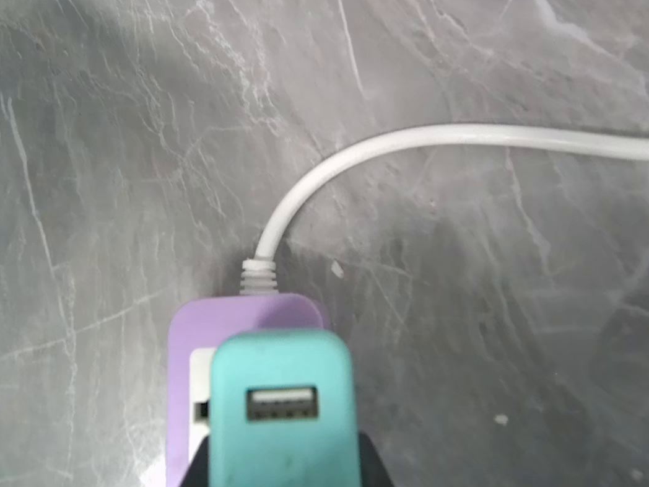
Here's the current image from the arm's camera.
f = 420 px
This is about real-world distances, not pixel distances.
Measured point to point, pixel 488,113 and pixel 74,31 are 17.3 cm apart.
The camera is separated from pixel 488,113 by 15.3 cm.
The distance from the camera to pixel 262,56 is 16.0 cm.
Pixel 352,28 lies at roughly 16.0 cm from the camera.
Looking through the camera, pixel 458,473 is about 13.7 cm away.
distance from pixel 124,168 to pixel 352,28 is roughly 10.3 cm
